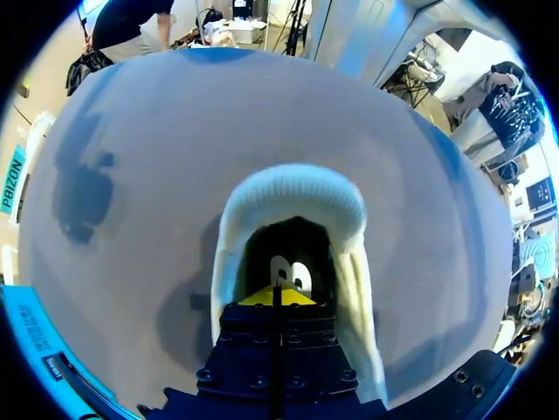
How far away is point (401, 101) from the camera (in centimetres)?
23.1

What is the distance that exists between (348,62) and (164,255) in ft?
2.137

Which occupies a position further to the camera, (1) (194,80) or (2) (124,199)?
(1) (194,80)

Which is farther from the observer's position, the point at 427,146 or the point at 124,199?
the point at 427,146

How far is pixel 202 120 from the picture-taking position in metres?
0.185

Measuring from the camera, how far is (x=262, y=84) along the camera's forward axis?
20.5cm

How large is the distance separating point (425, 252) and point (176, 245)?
0.918 feet

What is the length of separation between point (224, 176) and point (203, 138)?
5.5 centimetres

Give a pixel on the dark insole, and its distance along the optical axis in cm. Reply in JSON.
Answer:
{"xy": [291, 260], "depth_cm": 11.5}

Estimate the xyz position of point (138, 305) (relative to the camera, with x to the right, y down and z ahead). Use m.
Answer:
(-0.146, 0.096, 0.134)

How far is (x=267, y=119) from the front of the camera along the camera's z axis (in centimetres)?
19.1

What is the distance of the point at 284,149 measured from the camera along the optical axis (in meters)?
0.183

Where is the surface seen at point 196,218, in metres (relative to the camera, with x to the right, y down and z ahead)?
(-0.076, 0.004, 0.160)

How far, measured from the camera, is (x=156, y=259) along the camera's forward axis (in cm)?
14.8

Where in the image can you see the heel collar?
(292, 188)

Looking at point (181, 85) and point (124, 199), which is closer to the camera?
point (124, 199)

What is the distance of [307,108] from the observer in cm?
20.0

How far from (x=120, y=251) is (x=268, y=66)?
0.319 m

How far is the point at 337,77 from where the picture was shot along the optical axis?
0.224 metres
